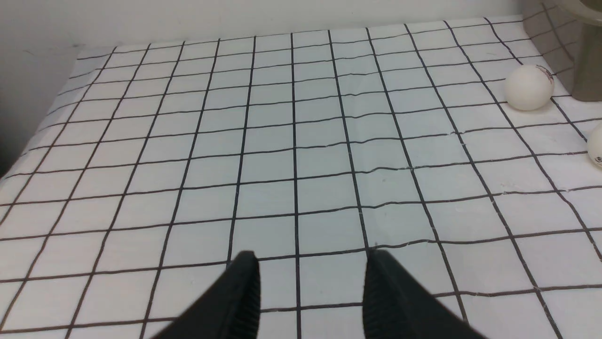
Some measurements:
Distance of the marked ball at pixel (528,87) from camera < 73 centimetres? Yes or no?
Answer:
yes
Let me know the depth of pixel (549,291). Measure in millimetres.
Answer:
256 millimetres
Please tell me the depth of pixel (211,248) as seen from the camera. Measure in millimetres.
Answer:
306 millimetres
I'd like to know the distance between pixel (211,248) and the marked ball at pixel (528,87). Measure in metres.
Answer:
0.297 metres
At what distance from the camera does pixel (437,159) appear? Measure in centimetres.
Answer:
35.2 centimetres
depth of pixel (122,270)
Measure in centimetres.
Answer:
30.0 centimetres
